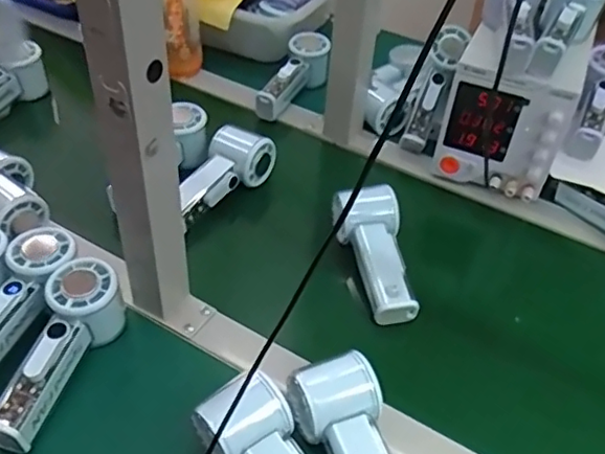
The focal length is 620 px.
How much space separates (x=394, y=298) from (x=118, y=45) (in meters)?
0.324

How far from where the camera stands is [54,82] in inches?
34.15

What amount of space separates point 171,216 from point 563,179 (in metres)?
0.443

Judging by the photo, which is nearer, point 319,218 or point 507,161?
point 507,161

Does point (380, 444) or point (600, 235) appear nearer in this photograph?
point (380, 444)

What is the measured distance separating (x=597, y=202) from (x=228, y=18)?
0.549m

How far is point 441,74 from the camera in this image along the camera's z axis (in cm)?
77.3

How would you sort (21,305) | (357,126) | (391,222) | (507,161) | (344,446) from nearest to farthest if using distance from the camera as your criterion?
1. (344,446)
2. (21,305)
3. (391,222)
4. (507,161)
5. (357,126)

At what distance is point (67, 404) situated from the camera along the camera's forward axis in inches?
19.47

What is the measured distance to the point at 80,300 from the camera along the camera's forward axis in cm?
51.0

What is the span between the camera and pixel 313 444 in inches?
18.48

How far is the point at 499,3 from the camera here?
68.6 centimetres

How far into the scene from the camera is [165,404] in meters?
0.519

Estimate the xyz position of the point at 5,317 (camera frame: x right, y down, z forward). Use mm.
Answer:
(-242, 74, 507)

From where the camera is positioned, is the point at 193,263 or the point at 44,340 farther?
the point at 193,263

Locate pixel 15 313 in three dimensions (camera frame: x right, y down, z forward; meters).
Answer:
(-0.238, 0.072, 0.514)

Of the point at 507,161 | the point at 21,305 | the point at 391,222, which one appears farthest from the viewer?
the point at 507,161

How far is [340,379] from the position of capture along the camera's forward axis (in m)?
0.470

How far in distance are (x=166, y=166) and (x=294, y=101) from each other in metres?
0.438

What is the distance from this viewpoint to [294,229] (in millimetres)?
851

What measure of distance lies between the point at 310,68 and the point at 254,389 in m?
0.538

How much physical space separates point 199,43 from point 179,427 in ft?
1.879

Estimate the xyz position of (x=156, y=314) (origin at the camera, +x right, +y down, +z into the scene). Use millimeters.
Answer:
(-134, 80, 569)
